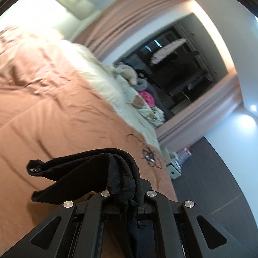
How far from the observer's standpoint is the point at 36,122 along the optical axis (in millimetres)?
337

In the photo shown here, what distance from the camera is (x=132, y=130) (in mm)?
1012

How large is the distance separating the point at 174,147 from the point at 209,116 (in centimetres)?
80.5

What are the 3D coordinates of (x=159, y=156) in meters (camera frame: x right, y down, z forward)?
(0.308, 0.275, 1.168)

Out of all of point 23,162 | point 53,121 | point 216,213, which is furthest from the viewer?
point 216,213

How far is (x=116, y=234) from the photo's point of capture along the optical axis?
292 mm

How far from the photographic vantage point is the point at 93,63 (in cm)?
106.6

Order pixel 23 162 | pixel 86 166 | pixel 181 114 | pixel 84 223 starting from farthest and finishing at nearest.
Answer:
pixel 181 114 → pixel 23 162 → pixel 86 166 → pixel 84 223

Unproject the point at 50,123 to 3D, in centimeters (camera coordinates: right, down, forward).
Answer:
(-29.6, -2.3, 39.4)

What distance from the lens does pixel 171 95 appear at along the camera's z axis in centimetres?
193.3

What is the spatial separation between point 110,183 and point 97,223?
0.037 metres

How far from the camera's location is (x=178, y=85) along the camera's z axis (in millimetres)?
1832

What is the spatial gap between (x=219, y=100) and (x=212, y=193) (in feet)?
4.736

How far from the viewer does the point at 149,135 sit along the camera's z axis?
1.357 m

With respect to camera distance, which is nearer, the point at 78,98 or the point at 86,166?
the point at 86,166

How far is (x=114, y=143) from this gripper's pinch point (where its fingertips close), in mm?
553

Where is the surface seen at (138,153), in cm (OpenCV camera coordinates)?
(6.8, 16.7, 84.2)

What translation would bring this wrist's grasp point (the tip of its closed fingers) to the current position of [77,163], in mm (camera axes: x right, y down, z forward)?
(-60, -2, 8)

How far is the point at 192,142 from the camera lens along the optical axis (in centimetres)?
198.3

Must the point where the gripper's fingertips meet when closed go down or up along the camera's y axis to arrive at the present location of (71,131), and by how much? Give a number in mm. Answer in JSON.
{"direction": "up", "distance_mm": 37}

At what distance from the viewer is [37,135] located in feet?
1.029

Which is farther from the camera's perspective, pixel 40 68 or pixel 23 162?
pixel 40 68

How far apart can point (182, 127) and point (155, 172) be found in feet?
3.798

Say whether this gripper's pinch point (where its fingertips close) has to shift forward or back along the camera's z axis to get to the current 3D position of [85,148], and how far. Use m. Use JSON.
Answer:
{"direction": "forward", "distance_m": 0.349}

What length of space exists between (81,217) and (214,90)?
2.103 m

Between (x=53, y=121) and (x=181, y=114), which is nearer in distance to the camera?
(x=53, y=121)

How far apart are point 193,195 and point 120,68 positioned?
6.861 feet
